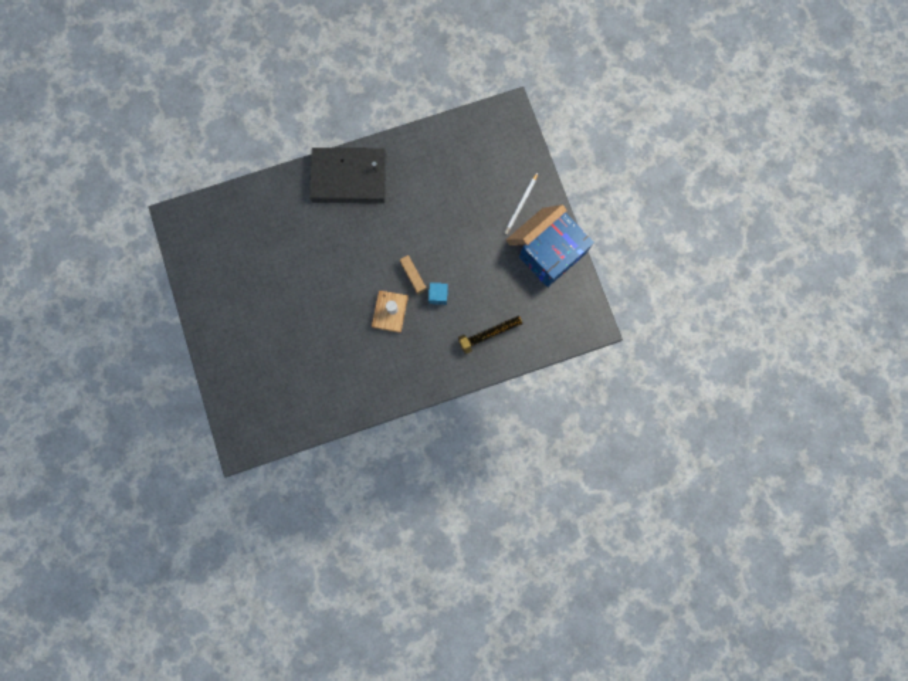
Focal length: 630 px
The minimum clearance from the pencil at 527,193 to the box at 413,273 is 18.3 centimeters.
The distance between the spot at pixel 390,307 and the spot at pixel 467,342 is 15.3 centimeters.
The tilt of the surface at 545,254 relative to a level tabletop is 1°.
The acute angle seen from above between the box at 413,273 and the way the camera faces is 29°.
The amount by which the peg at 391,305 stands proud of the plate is 3.3 centimeters.
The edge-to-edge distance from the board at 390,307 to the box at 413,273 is 1.8 centimeters.
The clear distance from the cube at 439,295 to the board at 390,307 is 4.1 centimeters.
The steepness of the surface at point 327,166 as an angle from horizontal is 0°.
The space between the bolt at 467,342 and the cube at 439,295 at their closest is 6.7 centimeters.
